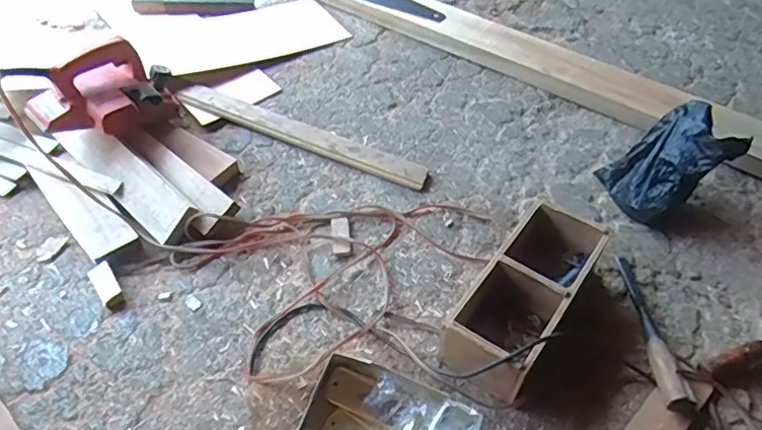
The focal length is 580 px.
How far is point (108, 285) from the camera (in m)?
0.903
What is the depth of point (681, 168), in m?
0.952
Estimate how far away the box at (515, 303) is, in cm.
87.1
